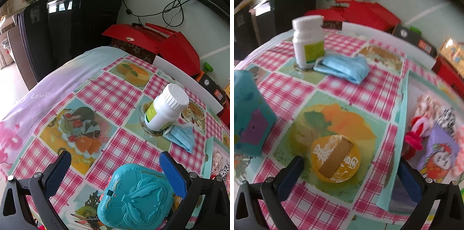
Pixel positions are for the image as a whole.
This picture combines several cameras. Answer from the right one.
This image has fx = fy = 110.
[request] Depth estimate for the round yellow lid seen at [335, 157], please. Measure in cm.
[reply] 10.2 centimeters
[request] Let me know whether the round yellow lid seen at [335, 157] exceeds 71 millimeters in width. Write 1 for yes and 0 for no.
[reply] 0
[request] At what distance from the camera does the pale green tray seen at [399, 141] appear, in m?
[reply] 0.111 meters
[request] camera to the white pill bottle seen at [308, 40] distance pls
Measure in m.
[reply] 0.127 meters
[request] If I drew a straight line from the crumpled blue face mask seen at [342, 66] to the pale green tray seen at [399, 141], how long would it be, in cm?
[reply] 13.9 centimeters
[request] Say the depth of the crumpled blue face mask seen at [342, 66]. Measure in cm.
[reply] 15.7 centimeters
